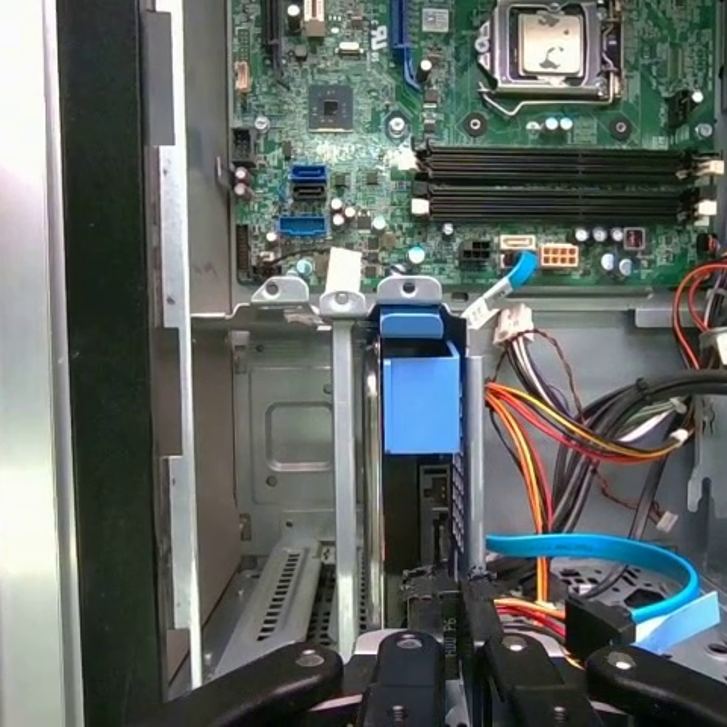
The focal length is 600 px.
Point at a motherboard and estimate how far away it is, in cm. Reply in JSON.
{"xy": [436, 137], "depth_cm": 30.4}
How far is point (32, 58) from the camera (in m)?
0.308
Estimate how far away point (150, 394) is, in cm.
14.6
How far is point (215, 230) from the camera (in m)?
0.277
